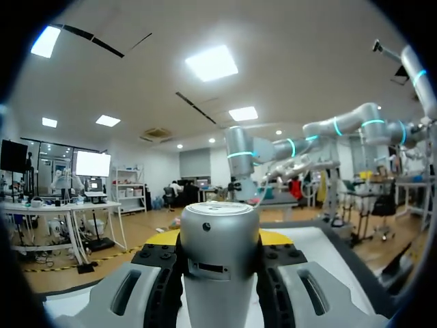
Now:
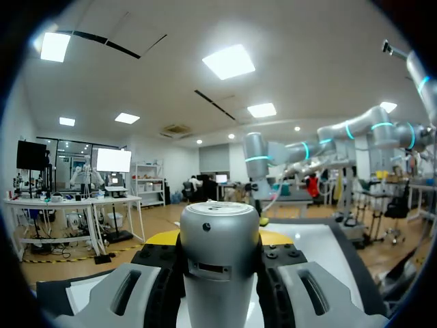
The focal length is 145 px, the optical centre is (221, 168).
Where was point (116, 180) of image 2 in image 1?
[95, 185]
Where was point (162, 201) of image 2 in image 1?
[143, 207]
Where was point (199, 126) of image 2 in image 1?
[180, 130]
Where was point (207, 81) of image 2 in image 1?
[189, 83]
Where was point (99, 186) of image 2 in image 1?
[79, 192]
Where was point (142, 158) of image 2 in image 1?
[122, 163]
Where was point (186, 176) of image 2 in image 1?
[166, 181]
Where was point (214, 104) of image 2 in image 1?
[195, 107]
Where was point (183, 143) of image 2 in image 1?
[163, 148]
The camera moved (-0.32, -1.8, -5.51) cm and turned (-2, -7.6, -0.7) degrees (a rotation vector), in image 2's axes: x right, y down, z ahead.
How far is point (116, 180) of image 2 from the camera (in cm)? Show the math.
Match in image 1: (95, 185)
Lens distortion: too large to triangulate
Depth by eye: about 189.1 cm
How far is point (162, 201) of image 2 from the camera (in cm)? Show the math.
Match in image 1: (143, 207)
Lens distortion: too large to triangulate
Depth by eye: about 489.6 cm
